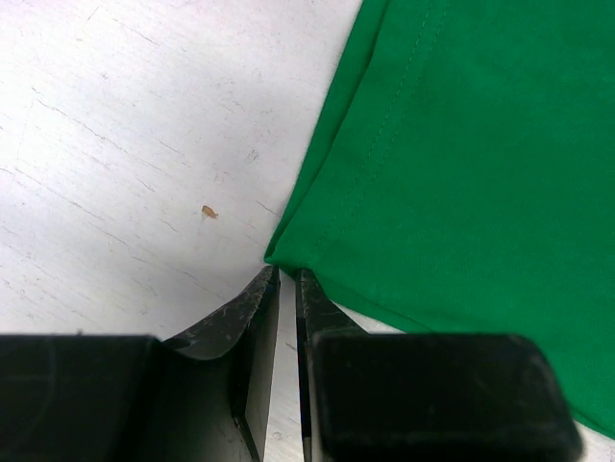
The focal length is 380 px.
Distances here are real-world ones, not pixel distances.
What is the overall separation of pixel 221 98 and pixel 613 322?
177 mm

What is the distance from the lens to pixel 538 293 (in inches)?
5.80

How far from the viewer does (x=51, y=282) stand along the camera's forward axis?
0.17 metres

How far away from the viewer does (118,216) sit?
159 millimetres

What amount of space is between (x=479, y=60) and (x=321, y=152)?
0.07 metres

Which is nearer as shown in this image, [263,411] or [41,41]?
[263,411]

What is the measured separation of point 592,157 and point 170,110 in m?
0.16

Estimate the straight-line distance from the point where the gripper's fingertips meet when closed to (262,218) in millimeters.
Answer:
25

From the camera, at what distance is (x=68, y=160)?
15.6cm

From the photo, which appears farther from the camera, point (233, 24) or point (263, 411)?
point (233, 24)

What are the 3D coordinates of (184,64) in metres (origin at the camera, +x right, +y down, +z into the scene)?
(-0.045, -0.066, 0.145)

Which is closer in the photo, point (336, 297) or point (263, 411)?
point (263, 411)

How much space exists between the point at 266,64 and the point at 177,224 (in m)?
0.07

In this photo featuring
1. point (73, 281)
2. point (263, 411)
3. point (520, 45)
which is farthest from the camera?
point (73, 281)

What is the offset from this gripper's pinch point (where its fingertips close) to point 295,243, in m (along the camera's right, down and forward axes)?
(0.003, -0.013, 0.003)

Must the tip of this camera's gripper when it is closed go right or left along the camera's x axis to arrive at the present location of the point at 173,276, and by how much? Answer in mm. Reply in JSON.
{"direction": "left", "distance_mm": 49}

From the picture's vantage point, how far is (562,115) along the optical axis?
136 millimetres

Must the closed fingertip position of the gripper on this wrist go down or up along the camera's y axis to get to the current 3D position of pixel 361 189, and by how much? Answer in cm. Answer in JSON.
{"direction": "up", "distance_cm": 3.4}

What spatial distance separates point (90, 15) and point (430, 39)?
13.0 centimetres

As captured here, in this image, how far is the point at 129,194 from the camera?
0.16 m

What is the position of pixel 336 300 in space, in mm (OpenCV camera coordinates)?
(15, 27, 156)

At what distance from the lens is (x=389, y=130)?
14.2 centimetres

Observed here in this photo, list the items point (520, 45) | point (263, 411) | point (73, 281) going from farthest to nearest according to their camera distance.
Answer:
point (73, 281) > point (520, 45) > point (263, 411)

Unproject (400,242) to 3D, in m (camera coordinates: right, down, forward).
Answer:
(0.039, 0.003, 0.149)

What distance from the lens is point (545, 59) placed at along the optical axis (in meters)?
0.13

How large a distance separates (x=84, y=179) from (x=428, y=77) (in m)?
0.14

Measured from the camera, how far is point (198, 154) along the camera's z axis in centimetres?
15.1
